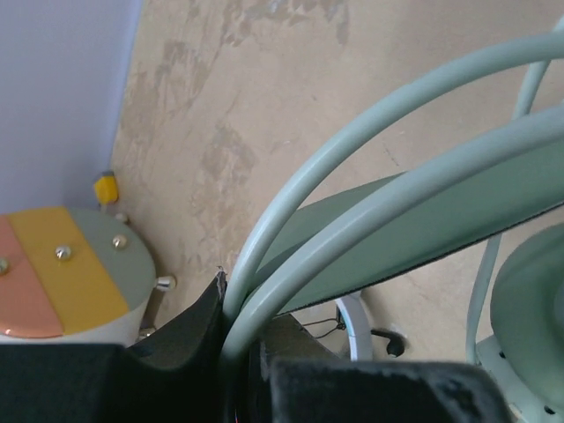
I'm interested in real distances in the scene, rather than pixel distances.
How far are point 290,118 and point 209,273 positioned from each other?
0.241 meters

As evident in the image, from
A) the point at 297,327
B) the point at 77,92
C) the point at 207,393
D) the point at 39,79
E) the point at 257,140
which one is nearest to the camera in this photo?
the point at 207,393

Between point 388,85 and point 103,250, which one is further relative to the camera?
point 103,250

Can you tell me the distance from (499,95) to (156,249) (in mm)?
493

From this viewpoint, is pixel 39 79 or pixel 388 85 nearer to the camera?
pixel 388 85

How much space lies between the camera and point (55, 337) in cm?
40.9

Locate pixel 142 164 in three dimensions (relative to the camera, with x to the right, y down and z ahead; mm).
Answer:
(-218, -73, 582)

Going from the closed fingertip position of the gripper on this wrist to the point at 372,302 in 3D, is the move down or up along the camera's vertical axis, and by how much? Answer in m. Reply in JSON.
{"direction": "down", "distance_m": 0.060}

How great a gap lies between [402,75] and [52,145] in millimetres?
546

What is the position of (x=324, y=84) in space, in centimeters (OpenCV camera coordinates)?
(4.0, -12.0, 36.1)

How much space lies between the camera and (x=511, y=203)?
91 mm

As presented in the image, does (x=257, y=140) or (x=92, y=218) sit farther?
(x=92, y=218)

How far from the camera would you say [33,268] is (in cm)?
45.2

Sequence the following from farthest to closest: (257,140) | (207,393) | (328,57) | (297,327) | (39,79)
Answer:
(39,79) → (257,140) → (328,57) → (297,327) → (207,393)

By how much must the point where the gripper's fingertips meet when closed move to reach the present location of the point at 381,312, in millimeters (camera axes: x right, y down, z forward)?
(106, 68, 209)

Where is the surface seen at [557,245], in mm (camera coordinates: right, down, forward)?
(131, 16, 184)

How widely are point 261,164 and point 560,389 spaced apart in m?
0.322

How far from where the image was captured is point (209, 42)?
0.451 m

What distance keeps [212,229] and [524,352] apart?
37.9cm

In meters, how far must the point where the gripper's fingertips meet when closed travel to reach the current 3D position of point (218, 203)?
0.342

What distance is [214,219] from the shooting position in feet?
1.602

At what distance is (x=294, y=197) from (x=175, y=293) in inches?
20.54

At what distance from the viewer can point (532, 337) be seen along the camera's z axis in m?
0.177

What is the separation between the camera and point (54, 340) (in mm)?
408

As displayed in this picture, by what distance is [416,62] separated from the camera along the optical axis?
306mm

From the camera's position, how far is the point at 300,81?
378mm

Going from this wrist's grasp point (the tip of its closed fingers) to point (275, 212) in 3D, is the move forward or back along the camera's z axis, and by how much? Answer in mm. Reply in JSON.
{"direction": "back", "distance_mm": 52}
